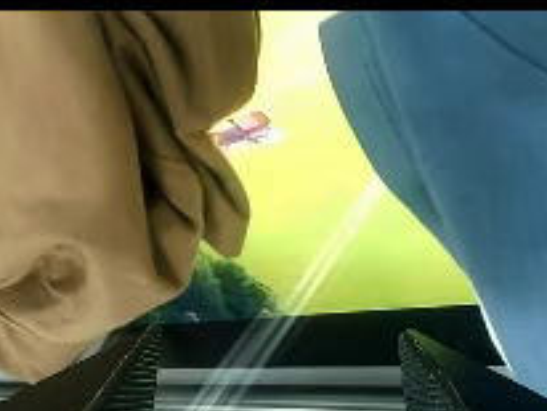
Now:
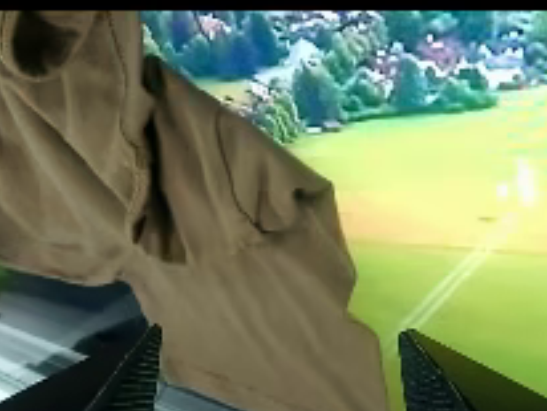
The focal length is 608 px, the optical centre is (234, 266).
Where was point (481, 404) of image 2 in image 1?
on the gripper
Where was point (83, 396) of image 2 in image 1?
on the gripper
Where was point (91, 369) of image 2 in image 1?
on the gripper
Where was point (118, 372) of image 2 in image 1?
on the gripper
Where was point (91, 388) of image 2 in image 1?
on the gripper
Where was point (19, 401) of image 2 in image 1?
on the gripper
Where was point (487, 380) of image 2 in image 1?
on the gripper
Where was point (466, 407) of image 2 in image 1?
on the gripper
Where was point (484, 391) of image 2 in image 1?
on the gripper
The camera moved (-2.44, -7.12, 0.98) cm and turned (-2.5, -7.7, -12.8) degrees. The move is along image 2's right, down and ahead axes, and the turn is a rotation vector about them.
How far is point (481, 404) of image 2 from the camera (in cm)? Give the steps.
Match in image 1: it moves with the camera, so can't triangulate
Depth: about 13.3 cm
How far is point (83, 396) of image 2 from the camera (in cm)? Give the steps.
Match in image 1: it moves with the camera, so can't triangulate
Depth: about 13.1 cm
